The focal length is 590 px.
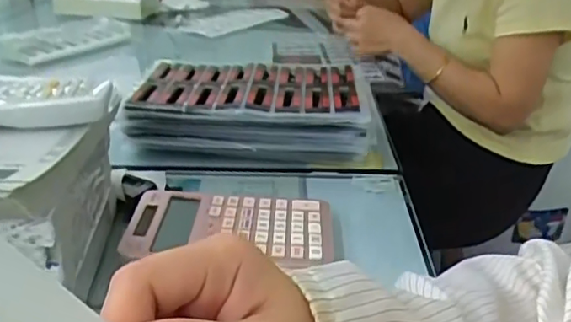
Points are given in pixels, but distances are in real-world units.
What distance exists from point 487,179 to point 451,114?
0.501 ft

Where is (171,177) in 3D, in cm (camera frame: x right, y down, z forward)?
(-12.5, 1.8, 64.2)

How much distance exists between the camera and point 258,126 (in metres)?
0.638

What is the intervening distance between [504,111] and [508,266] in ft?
2.053

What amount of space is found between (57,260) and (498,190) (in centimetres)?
89.9

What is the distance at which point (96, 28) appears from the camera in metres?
1.265

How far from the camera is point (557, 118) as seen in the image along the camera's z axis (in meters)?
1.022

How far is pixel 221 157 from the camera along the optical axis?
0.658m

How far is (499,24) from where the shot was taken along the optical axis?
3.005ft

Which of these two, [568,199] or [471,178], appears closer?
[471,178]

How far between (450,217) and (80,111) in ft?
2.724

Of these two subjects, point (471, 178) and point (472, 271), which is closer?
point (472, 271)

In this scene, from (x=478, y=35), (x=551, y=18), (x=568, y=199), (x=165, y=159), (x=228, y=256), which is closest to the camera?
(x=228, y=256)

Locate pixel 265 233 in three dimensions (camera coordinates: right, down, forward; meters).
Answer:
(-0.017, 0.063, 0.507)

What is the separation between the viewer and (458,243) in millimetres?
1110

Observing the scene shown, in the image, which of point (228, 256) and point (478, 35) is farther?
point (478, 35)

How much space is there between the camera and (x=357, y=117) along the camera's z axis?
0.625m

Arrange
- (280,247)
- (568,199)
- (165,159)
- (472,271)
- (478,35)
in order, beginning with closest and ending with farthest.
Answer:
1. (472,271)
2. (280,247)
3. (165,159)
4. (478,35)
5. (568,199)

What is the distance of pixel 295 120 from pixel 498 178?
0.605m

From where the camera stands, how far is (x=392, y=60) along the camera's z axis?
3.547 feet

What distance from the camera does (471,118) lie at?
100.3 centimetres

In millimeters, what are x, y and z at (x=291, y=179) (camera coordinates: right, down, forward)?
(7, 20, 643)

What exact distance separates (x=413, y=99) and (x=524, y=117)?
0.886 meters
